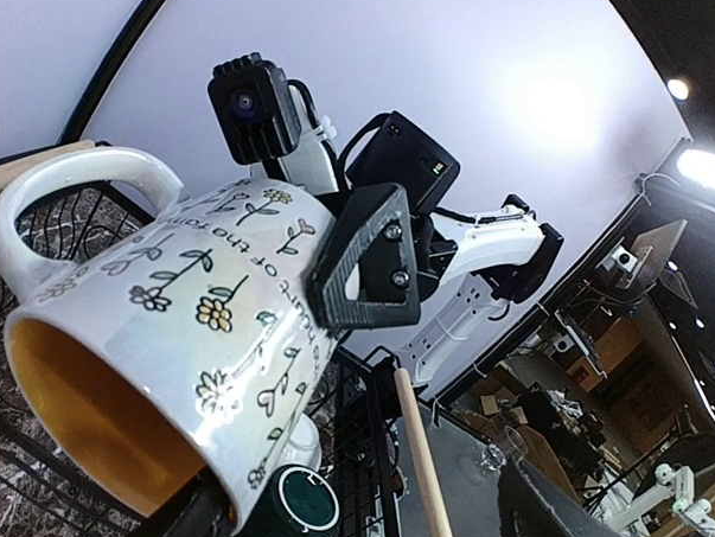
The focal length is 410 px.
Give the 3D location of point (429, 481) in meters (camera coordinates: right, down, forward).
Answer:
(0.066, 0.195, 0.334)

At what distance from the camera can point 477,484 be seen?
78.8 centimetres

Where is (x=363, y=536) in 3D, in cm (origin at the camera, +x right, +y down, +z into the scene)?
(0.1, 4.8, 6.3)

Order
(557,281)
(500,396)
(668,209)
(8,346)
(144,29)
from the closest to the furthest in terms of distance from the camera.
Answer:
(8,346) < (144,29) < (668,209) < (557,281) < (500,396)

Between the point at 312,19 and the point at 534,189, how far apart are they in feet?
1.72

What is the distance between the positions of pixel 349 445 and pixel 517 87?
2.275 feet

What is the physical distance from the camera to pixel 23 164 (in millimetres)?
240

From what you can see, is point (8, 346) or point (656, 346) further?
point (656, 346)

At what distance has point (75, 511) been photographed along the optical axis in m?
0.25

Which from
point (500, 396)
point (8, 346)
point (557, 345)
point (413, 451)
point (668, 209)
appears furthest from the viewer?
point (500, 396)

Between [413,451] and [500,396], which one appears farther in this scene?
[500,396]

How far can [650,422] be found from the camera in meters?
3.80

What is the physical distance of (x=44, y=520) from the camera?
8.77 inches

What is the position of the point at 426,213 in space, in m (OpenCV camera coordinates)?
(0.052, -0.041, 0.304)

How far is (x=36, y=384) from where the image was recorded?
98 mm

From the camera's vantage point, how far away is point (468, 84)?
0.67m

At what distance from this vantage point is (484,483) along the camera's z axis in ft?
2.66

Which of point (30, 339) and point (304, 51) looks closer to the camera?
point (30, 339)

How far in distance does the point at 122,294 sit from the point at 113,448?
0.07 m

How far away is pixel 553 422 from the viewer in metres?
2.93

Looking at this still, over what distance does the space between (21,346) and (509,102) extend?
0.78m

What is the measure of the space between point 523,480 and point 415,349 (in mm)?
524

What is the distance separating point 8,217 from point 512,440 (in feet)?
3.38
